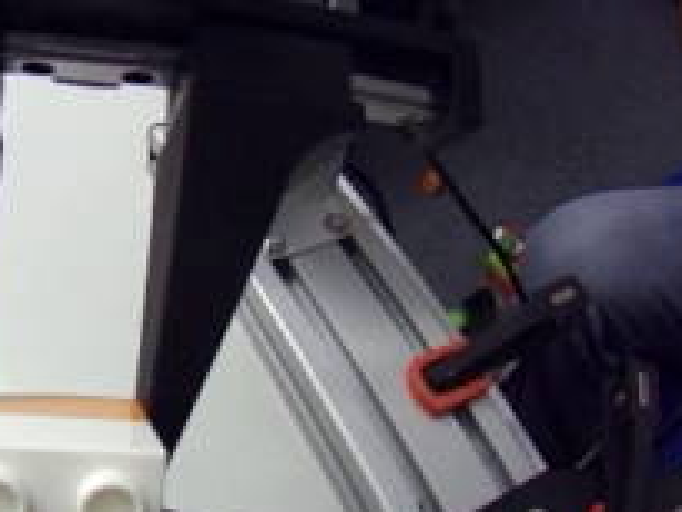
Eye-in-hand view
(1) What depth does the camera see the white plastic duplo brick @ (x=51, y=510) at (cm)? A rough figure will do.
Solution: Roughly 9 cm from the viewpoint.
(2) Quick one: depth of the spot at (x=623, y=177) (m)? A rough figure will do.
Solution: Its depth is about 1.80 m.
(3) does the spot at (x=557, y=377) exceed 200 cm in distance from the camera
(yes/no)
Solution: No.
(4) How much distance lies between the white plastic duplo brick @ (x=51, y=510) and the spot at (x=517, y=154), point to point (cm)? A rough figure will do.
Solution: 173 cm or so.
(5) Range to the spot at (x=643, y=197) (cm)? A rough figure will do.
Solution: Somewhere near 76 cm.
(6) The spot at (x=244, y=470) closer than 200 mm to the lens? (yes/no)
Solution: No.
